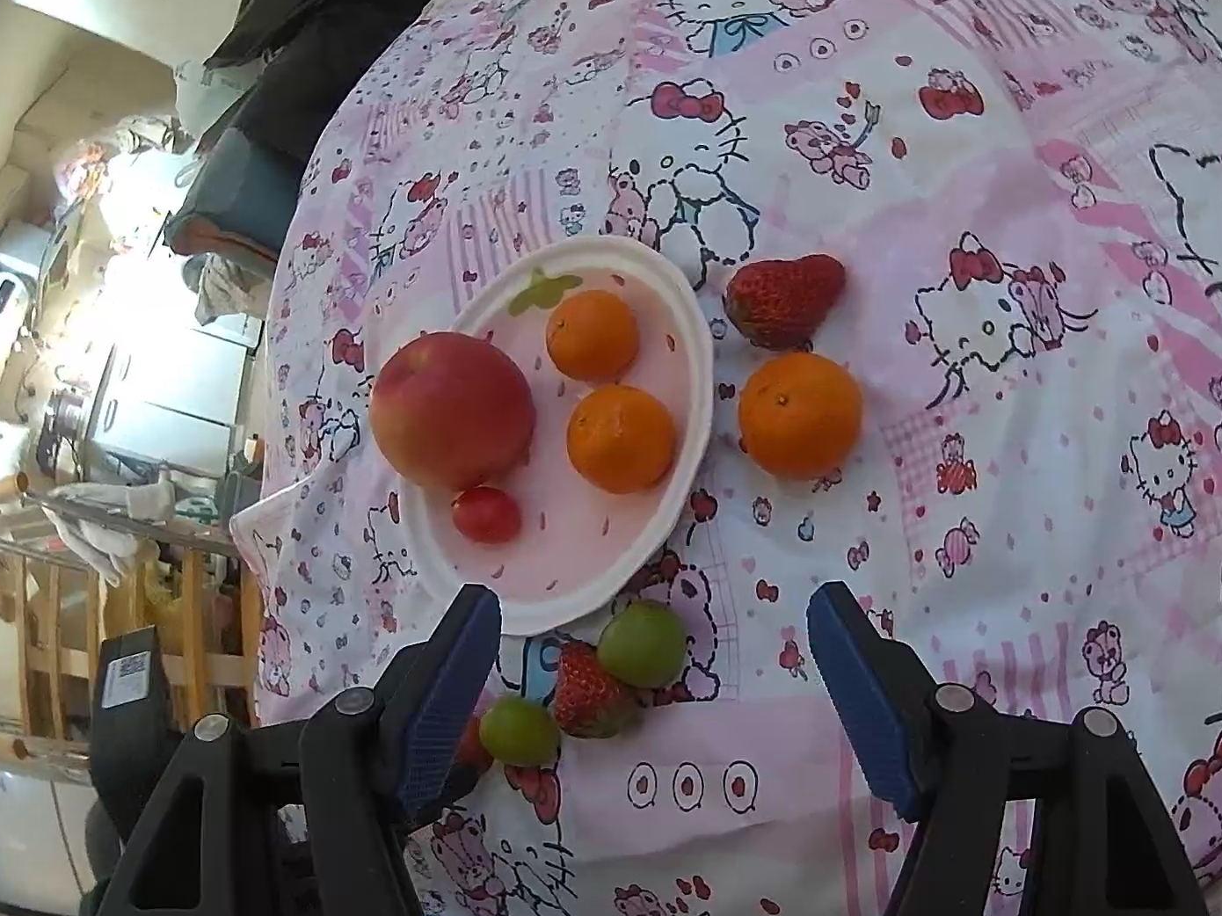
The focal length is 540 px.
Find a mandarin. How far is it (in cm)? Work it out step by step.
Location: (799, 410)
Edge pixels: (800, 352), (800, 478)
Size in pixels = 478 - 352 = 126 px
True size ~ 4.1 cm
Depth = focal length * true size / size in pixels = 540 * 4.1 / 126 = 17.6 cm
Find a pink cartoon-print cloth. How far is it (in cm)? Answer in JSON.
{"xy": [1058, 191], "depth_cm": 14.6}
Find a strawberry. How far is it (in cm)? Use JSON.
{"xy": [774, 302], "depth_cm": 18.6}
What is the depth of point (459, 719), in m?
0.08
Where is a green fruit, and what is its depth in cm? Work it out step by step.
Location: (643, 643)
Edge pixels: (606, 625), (684, 664)
Size in pixels = sqrt((684 - 606)**2 + (664 - 625)**2) = 87 px
True size ~ 3.2 cm
Depth = focal length * true size / size in pixels = 540 * 3.2 / 87 = 19.9 cm
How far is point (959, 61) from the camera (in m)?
0.16
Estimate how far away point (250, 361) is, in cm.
218.4
